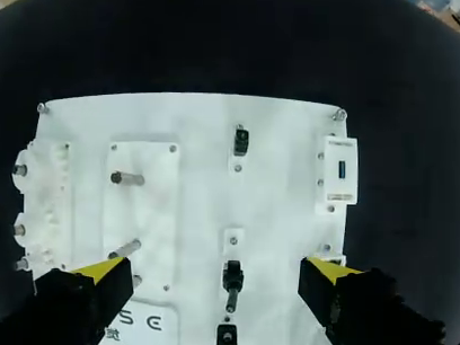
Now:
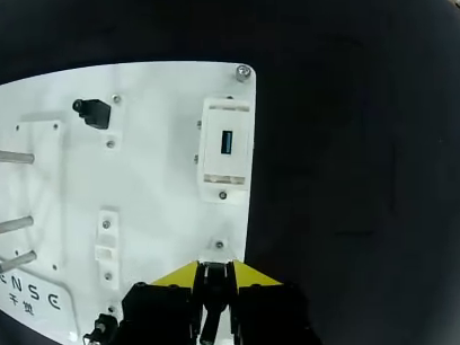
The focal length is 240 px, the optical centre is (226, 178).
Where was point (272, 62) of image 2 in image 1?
[354, 104]
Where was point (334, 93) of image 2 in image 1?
[390, 127]
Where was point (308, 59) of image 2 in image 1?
[373, 101]
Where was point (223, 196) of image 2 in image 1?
[332, 210]
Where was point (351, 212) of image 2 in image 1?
[403, 215]
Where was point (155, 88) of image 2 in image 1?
[271, 122]
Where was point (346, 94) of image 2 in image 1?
[397, 128]
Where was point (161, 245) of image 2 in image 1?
[283, 252]
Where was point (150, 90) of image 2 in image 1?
[267, 123]
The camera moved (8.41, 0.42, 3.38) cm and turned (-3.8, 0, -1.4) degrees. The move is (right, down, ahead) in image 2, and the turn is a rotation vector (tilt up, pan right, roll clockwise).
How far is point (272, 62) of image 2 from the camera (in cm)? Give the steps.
Match in image 1: (354, 104)
Lens distortion: too large to triangulate
Depth ≈ 15.2 cm
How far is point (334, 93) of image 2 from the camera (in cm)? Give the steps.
Match in image 1: (390, 127)
Lens distortion: too large to triangulate
Depth ≈ 15.4 cm
